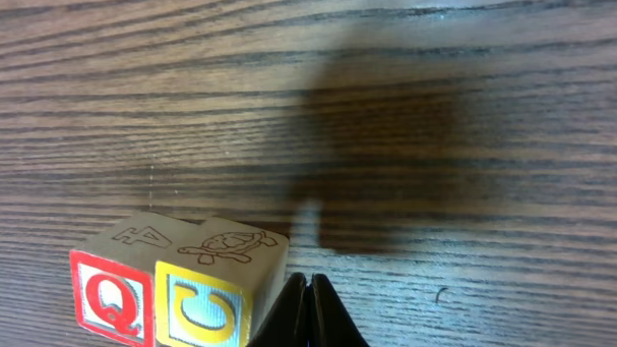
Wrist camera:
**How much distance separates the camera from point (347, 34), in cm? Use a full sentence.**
The estimated depth of point (347, 34) from the camera is 9.0 centimeters.

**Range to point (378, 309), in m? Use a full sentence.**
Point (378, 309) has a depth from the camera of 0.111 meters.

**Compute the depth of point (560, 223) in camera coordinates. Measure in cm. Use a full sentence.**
From where the picture was taken, point (560, 223) is about 8.9 centimeters away.

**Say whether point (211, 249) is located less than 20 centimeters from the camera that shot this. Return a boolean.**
true

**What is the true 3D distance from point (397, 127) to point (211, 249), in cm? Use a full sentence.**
The real-world distance between point (397, 127) and point (211, 249) is approximately 6.5 centimeters.

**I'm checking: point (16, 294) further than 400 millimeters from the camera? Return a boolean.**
false

